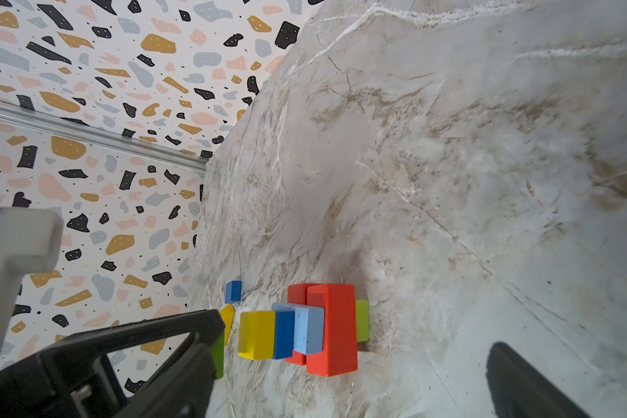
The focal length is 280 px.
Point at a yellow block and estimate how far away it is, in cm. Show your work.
Location: (257, 322)
Endpoints: (239, 334), (274, 336)
Apparent span = √((274 - 239)² + (336 - 334)²) = 35 px
Real span ≈ 2.6 cm
Distance from the camera = focal length · real span / apparent span = 280 · 2.6 / 35 = 20.8 cm
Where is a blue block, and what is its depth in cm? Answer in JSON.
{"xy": [285, 317], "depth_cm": 21.2}
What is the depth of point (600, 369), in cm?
12.8
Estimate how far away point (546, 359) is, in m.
0.14
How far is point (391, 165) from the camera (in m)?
0.25
